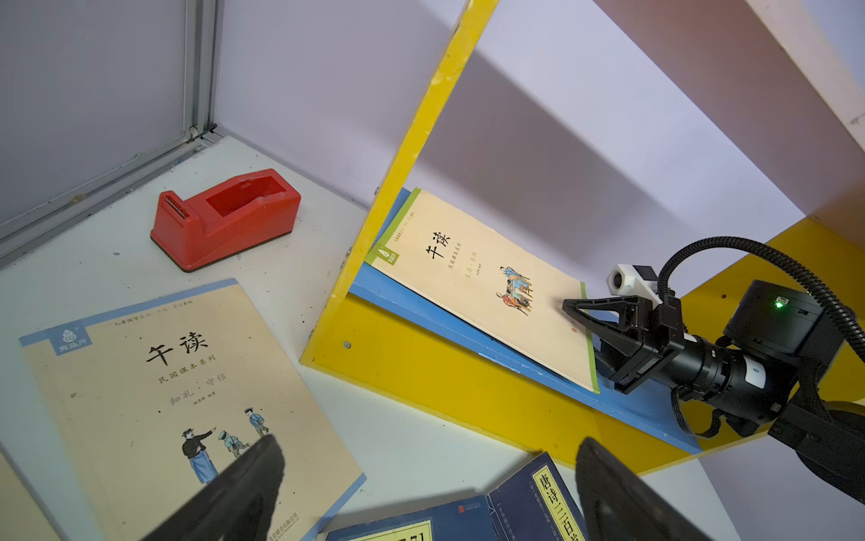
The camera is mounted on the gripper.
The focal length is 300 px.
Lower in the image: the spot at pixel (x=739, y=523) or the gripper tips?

the spot at pixel (x=739, y=523)

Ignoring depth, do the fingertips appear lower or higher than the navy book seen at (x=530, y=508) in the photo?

higher

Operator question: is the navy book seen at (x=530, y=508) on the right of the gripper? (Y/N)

Y

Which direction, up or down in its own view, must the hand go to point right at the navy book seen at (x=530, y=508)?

down

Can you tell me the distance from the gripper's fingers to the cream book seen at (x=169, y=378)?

29.8 centimetres

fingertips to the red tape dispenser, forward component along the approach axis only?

28.1 centimetres

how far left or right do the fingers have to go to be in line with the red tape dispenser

left by 22.0 centimetres

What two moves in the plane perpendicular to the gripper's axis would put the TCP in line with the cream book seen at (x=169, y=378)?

left by 23.6 centimetres / down by 11.3 centimetres

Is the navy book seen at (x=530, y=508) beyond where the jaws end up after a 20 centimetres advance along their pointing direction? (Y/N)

N

